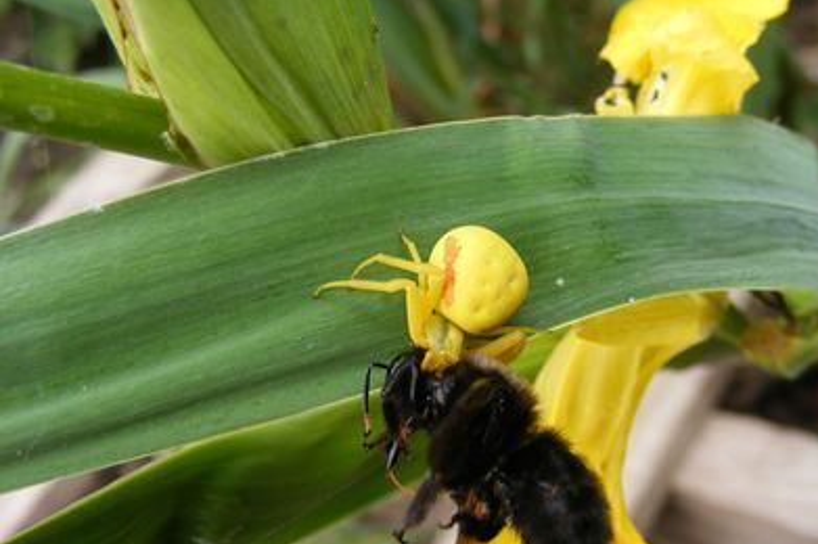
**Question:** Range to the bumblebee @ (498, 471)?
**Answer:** About 13.6 centimetres

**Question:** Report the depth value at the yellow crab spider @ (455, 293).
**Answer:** About 12.9 centimetres

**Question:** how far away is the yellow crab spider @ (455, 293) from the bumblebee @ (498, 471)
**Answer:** About 1.5 centimetres

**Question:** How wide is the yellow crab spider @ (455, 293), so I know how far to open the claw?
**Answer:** About 1.4 centimetres

